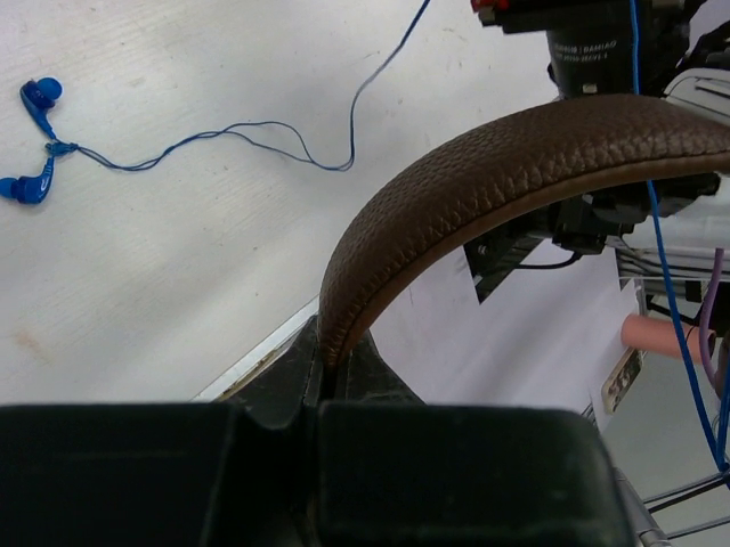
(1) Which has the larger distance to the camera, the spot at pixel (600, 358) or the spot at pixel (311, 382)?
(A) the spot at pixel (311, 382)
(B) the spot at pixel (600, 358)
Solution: B
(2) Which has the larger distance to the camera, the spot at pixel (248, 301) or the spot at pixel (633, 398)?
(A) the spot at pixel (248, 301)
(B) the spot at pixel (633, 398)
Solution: B
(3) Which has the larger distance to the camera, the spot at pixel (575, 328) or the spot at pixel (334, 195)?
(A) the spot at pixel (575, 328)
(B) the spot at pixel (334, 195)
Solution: A
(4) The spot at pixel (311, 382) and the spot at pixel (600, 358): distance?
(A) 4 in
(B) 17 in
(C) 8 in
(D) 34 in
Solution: D
